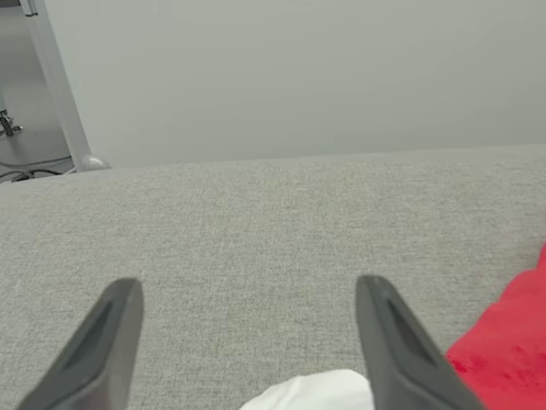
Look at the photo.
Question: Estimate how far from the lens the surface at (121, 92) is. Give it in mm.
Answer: 604 millimetres

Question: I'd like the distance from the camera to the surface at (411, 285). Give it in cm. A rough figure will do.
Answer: 25 centimetres

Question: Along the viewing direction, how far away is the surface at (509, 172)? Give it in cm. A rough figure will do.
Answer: 34 centimetres

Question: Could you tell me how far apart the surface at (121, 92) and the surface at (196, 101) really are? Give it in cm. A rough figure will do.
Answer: 9 centimetres

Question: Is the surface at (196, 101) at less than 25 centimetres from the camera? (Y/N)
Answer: N

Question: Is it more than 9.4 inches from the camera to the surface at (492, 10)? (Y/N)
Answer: Y

